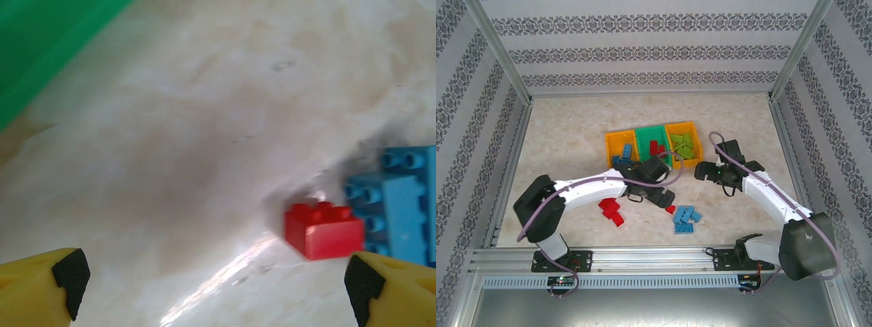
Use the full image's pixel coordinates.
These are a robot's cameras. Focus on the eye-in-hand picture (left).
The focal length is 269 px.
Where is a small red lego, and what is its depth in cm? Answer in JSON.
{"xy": [324, 229], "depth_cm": 13.7}
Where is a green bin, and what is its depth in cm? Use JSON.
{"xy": [41, 41], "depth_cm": 10.9}
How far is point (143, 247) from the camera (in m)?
0.156
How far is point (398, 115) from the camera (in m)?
0.173
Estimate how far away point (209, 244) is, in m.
0.160
